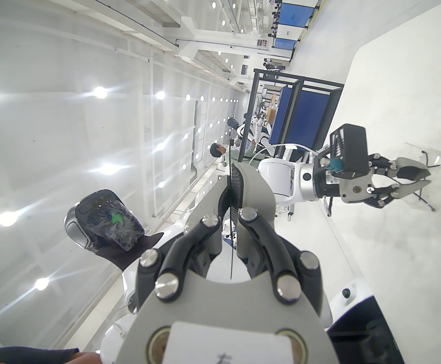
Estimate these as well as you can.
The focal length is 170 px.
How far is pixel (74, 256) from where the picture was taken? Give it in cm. About 321.7 centimeters from the camera.
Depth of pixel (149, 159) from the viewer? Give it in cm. Looks like 472.0 centimeters.
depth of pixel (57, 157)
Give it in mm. The depth is 2725 millimeters.
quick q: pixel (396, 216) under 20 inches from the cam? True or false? true
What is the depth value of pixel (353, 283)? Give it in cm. Around 76.2 centimeters.
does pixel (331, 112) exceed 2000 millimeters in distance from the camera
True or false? false
